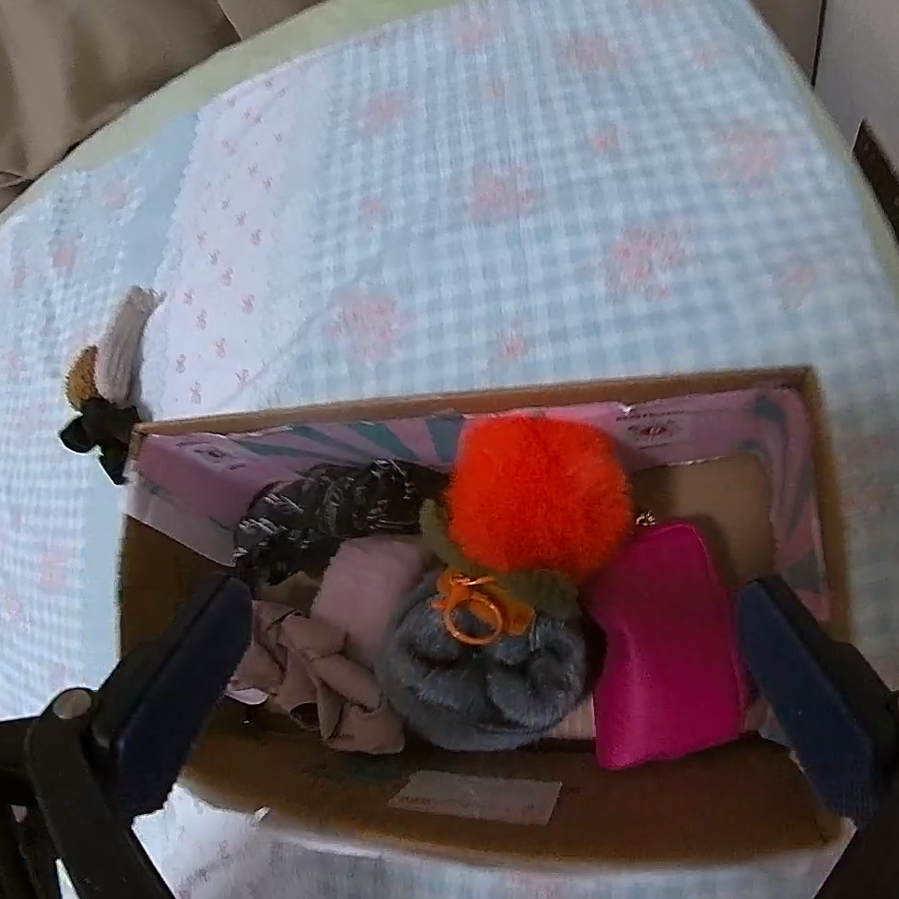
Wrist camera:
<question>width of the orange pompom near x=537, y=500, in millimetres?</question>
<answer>66 millimetres.</answer>
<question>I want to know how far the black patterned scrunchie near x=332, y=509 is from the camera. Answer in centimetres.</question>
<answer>25.3 centimetres.</answer>
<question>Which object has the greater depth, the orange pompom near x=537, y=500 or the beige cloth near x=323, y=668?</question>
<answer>The beige cloth.</answer>
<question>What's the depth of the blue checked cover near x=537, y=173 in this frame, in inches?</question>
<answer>12.8 inches.</answer>
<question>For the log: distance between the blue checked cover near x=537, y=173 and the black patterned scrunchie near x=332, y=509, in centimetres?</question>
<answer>22.5 centimetres.</answer>
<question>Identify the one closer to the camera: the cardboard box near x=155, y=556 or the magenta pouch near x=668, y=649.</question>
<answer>The magenta pouch.</answer>
